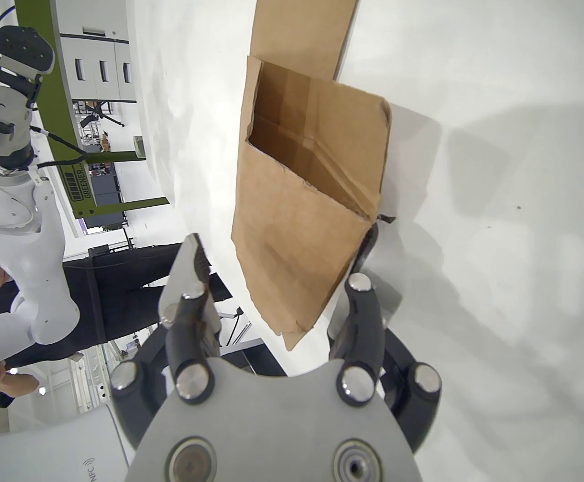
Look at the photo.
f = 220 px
Prompt: camera to point column 117, row 421 distance pls
(in mm) Digits only.
Response: 295

Prompt: Which is closer to the camera if you compare point column 256, row 27 and point column 122, row 298?
Response: point column 256, row 27

Prompt: Give me the depth of point column 220, row 258. (in mm) Digits only.
Response: 334

